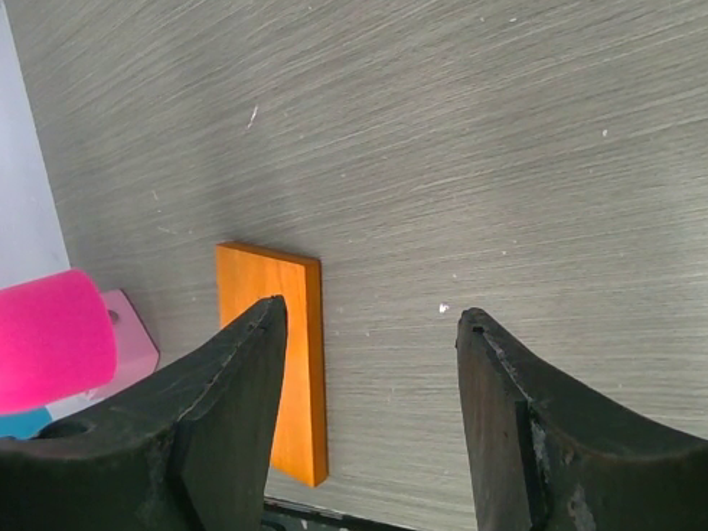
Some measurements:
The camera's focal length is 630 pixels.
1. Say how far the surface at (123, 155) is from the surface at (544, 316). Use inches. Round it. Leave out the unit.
20
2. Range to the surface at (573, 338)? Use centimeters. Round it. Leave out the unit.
40
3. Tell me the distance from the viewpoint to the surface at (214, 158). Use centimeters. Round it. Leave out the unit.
60
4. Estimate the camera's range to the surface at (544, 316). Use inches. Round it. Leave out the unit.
16
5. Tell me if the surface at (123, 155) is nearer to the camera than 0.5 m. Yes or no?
No
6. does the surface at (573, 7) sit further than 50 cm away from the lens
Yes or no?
No
